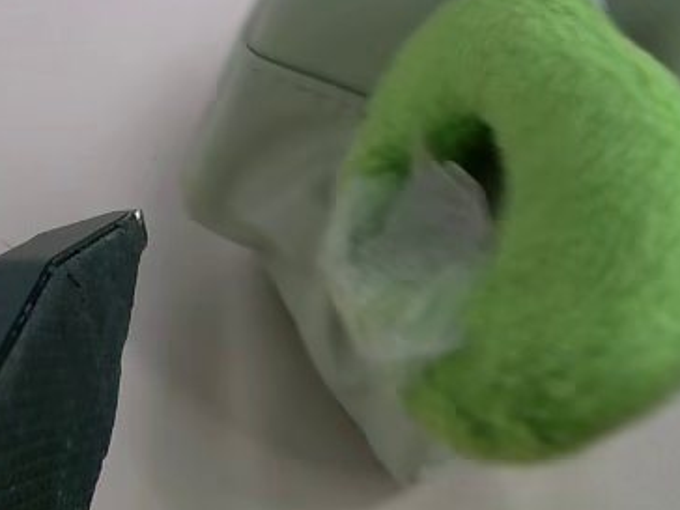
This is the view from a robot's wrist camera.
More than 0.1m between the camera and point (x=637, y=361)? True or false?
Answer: false
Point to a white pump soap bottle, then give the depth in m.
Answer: not in frame
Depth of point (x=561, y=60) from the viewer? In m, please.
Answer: about 0.078m
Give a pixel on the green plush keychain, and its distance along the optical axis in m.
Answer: (x=552, y=212), 0.073m
